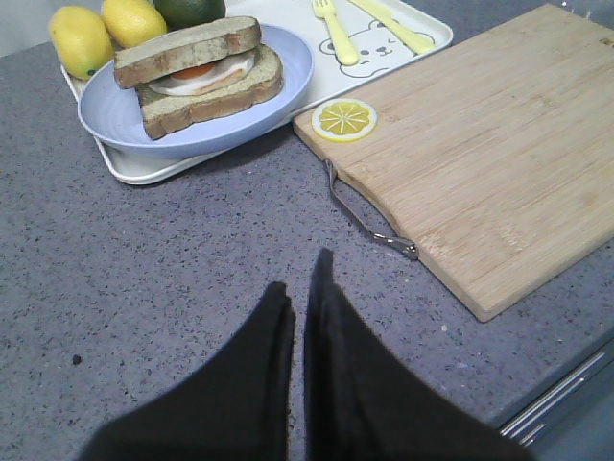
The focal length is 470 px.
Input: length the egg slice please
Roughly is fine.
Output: 0.09 m
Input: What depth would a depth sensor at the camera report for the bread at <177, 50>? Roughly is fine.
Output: 0.41 m
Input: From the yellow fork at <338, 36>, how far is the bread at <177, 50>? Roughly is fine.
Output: 0.20 m
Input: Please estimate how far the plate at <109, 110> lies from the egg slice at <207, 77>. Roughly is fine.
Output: 0.11 m
